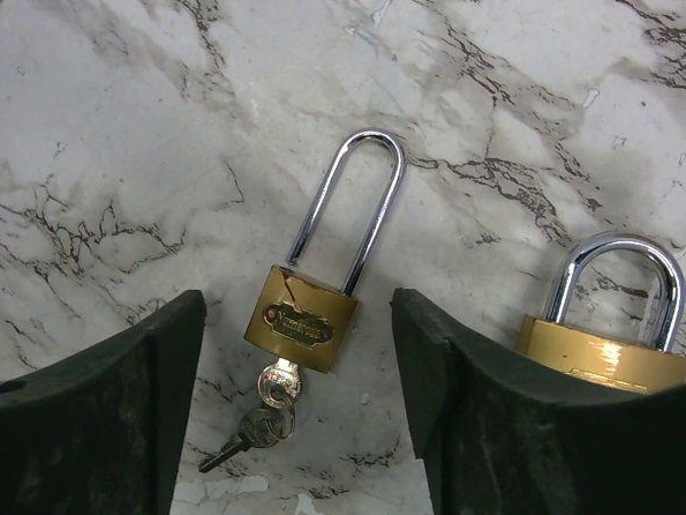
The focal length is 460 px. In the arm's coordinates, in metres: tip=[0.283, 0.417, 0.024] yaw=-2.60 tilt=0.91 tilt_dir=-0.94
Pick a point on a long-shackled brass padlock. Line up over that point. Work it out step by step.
Long-shackled brass padlock: pixel (307, 323)
Spot straight below the gripper: (298, 298)
Offset right in the picture ≈ 0.003 m
Offset up in the picture ≈ -0.008 m
Picture right, in the arm's axes = (cos(yaw), sin(yaw)) = (cos(-2.60), sin(-2.60)) = (-0.857, -0.516)
Picture up, in the arm's axes = (-sin(yaw), cos(yaw)) = (0.516, -0.857)
Move = offset right × picture right + offset up × picture up = 0.003 × (-0.857, -0.516) + (-0.008) × (0.516, -0.857) = (-0.007, 0.005) m
Goal = tip + move = (0.283, 0.417) + (-0.007, 0.005) = (0.276, 0.422) m
Length of the move = √((-0.007)² + 0.005²) = 0.009 m
Lined up already (within 0.02 m)? 0.009 < 0.02, so yes
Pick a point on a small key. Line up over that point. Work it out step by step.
Small key: pixel (277, 387)
Spot straight below the gripper: (298, 298)
Offset right in the picture ≈ -0.008 m
Offset up in the picture ≈ -0.030 m
Picture right, in the arm's axes = (cos(yaw), sin(yaw)) = (cos(-2.60), sin(-2.60)) = (-0.857, -0.516)
Picture up, in the arm's axes = (-sin(yaw), cos(yaw)) = (0.516, -0.857)
Move = offset right × picture right + offset up × picture up = -0.008 × (-0.857, -0.516) + (-0.030) × (0.516, -0.857) = (-0.009, 0.030) m
Goal = tip + move = (0.283, 0.417) + (-0.009, 0.030) = (0.274, 0.447) m
Length of the move = √((-0.009)² + 0.030²) = 0.031 m
Lined up already (within 0.02 m)? 0.031 ≥ 0.02, so no
